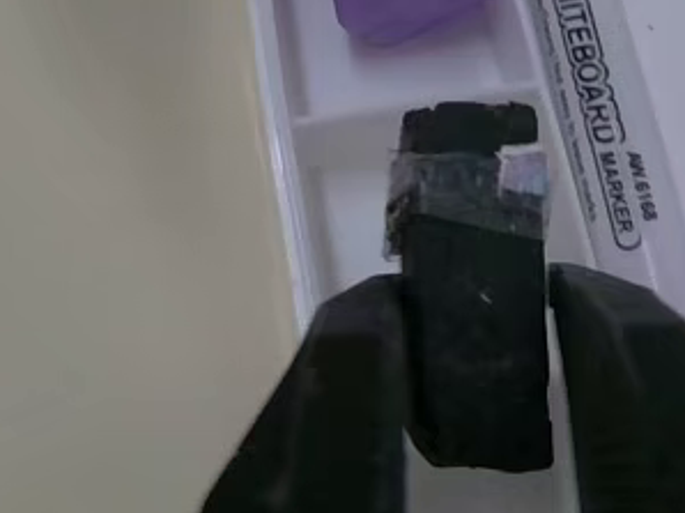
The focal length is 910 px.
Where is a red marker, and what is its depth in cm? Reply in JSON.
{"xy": [598, 88], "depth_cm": 13.5}
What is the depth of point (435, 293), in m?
0.095
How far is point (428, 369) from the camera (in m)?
0.094
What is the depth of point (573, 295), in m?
0.092
